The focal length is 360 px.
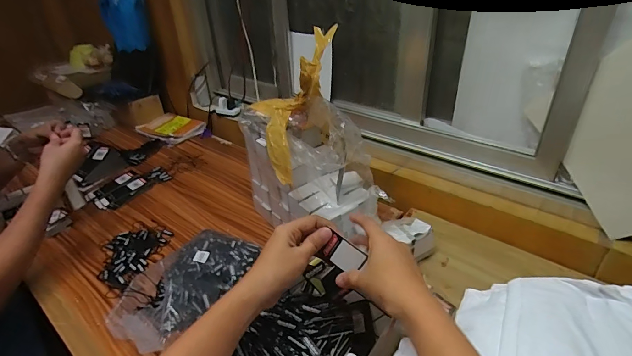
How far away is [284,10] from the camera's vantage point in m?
0.909

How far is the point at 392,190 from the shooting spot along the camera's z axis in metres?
0.870

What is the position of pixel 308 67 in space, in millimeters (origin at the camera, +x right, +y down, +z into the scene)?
(-11, -161, 522)

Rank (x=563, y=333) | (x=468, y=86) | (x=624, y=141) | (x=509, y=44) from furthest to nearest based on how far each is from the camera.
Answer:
(x=468, y=86) → (x=509, y=44) → (x=624, y=141) → (x=563, y=333)

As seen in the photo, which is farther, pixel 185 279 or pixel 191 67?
pixel 191 67

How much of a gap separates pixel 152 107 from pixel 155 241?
697 millimetres

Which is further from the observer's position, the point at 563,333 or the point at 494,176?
the point at 494,176

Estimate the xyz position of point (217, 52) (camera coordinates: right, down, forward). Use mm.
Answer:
(-322, -408, 1168)

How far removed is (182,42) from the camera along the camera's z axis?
3.805ft

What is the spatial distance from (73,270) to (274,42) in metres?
0.698

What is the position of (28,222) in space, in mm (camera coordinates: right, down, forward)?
(-497, 76, 620)

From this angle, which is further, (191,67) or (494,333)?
(191,67)

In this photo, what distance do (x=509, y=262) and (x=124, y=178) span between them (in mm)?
927

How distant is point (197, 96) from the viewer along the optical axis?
1209 mm

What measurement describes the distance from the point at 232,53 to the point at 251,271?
0.954 meters

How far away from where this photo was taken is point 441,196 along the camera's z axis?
0.789m

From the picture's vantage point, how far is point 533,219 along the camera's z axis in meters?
0.660

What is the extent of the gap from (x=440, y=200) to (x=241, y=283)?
1.880ft

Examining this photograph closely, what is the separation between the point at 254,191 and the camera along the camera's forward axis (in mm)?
793

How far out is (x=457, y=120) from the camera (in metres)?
0.767

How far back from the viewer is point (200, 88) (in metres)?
1.202

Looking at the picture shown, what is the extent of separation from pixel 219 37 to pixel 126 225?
0.659m

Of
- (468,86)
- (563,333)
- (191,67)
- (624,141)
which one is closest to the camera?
(563,333)
